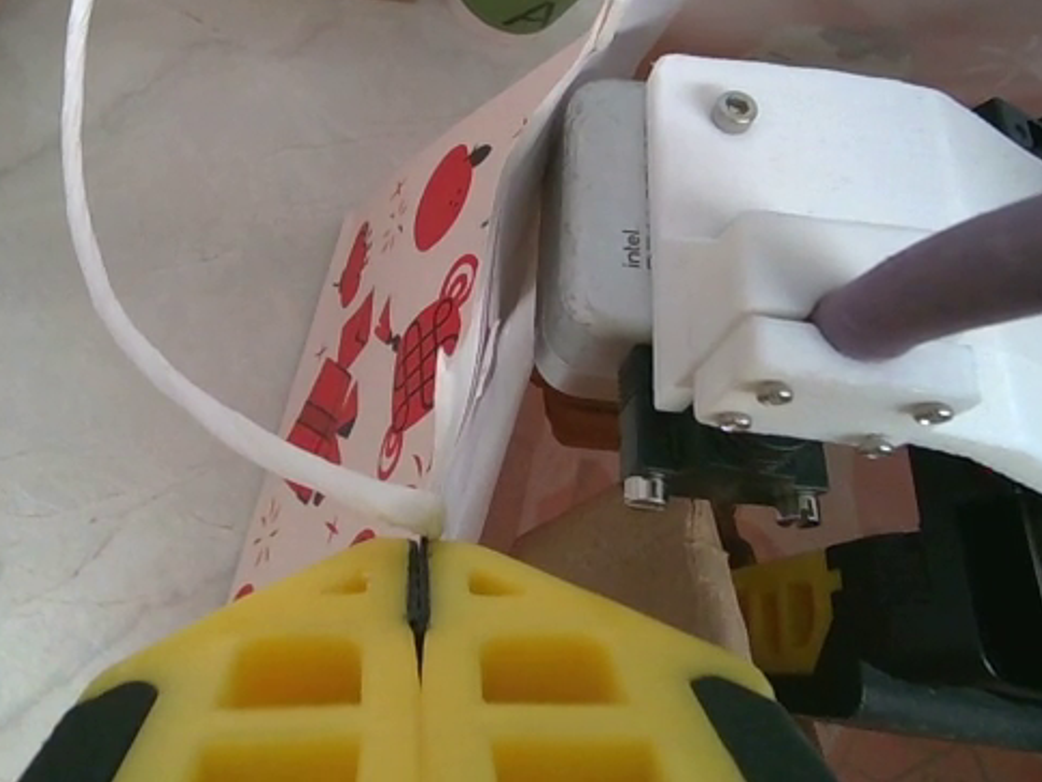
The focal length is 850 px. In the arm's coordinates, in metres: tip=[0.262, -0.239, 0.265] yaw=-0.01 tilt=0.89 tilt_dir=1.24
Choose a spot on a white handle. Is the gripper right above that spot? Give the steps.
White handle: at (412, 509)
Where the gripper would land: (174, 600)
Offset right in the image ≈ 0.003 m
Offset up in the image ≈ 0.010 m
Image right, in the arm's axes = (cos(yaw), sin(yaw)) = (cos(-0.01), sin(-0.01)) = (1.000, -0.010)
Image up, in the arm's axes = (-sin(yaw), cos(yaw)) = (0.010, 1.000)
Move = offset right · image right + offset up · image up = 0.003 · (1.000, -0.010) + 0.010 · (0.010, 1.000) = (0.003, 0.010) m
Goal = tip + move = (0.262, -0.239) + (0.003, 0.010) = (0.265, -0.229) m
Distance to move = √(0.003² + 0.010²) = 0.010 m
Lined up (within 0.02 m)? 0.010 < 0.02, so yes
